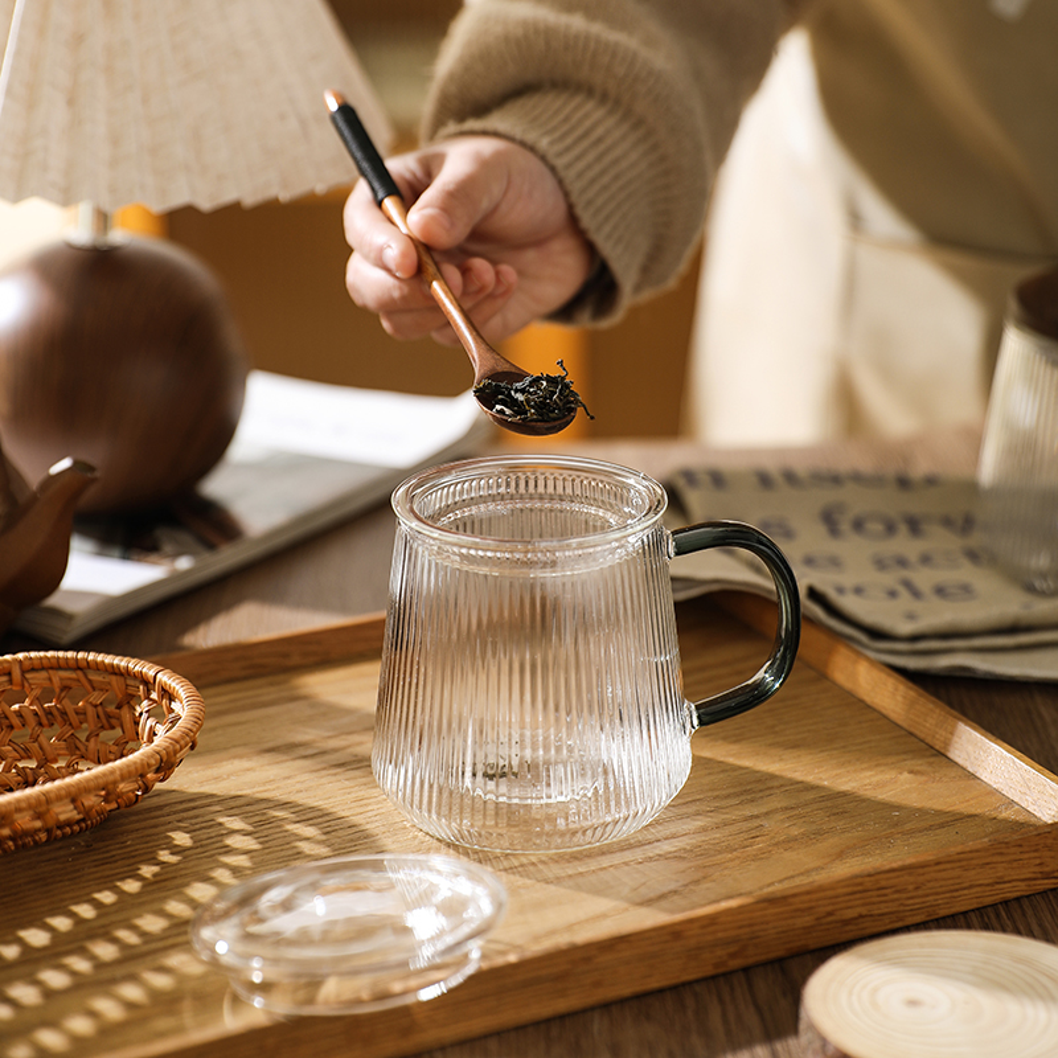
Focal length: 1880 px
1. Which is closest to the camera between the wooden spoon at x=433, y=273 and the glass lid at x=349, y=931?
The glass lid
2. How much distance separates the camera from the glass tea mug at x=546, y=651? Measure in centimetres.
54.3 centimetres
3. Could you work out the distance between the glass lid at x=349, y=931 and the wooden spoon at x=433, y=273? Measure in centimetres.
25.1 centimetres
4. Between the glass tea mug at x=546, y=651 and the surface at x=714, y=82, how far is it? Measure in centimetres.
40.4 centimetres
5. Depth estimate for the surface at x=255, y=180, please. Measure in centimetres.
75.3 centimetres
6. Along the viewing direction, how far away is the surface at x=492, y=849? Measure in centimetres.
55.4 centimetres
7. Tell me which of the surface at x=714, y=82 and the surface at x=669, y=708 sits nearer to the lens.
The surface at x=669, y=708
